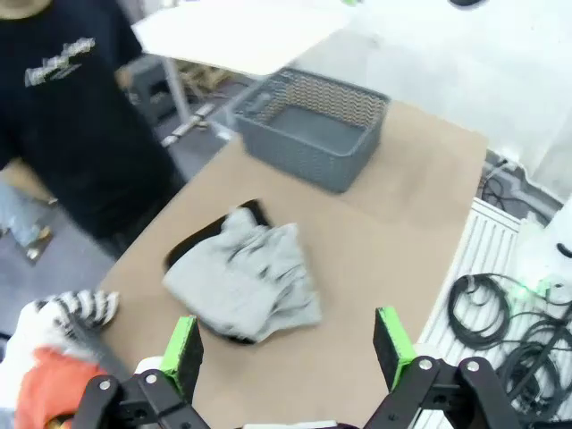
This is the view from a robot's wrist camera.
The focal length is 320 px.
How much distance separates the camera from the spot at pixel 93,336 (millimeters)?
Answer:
491
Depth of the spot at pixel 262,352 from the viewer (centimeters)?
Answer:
51.2
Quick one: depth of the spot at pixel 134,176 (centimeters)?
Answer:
76.1
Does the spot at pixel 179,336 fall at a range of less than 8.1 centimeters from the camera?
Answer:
no
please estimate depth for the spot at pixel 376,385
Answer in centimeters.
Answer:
45.8
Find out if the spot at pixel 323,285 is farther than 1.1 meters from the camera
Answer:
no
